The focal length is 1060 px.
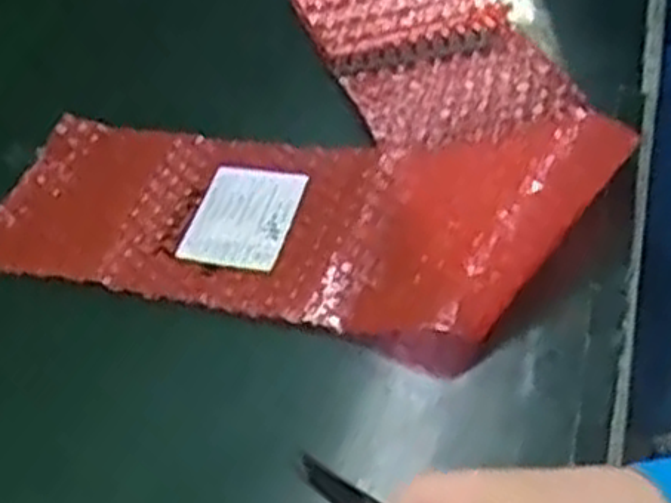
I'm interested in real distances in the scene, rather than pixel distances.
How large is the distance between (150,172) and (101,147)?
41mm

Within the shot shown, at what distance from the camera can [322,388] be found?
0.469m

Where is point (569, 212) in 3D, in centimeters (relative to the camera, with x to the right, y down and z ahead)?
(10.8, -1.8, 49.6)

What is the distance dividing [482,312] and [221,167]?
6.85 inches

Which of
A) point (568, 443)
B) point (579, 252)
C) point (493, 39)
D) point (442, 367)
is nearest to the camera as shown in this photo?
point (568, 443)

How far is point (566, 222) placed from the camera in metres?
0.496

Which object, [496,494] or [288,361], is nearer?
[496,494]

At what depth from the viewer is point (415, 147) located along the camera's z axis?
56.7cm

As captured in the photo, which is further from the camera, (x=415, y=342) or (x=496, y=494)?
(x=415, y=342)

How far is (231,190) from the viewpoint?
0.553 meters

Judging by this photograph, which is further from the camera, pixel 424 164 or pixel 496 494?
pixel 424 164

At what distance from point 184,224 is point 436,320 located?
150mm

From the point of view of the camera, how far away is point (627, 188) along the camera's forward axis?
53.3 centimetres

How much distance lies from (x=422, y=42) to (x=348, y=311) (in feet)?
0.729

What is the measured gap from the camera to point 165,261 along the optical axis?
524mm

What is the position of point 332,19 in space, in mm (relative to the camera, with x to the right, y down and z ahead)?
(-2, -145, 664)

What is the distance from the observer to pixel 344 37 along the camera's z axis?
25.68 inches

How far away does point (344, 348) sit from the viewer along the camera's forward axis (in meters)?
0.479

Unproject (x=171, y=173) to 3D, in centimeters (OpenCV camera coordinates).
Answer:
(-8.9, -4.2, 57.0)

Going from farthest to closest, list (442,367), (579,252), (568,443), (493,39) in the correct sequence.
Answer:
(493,39) → (579,252) → (442,367) → (568,443)

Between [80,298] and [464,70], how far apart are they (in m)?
0.261

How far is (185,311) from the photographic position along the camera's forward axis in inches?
19.51

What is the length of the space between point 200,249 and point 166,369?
0.076m
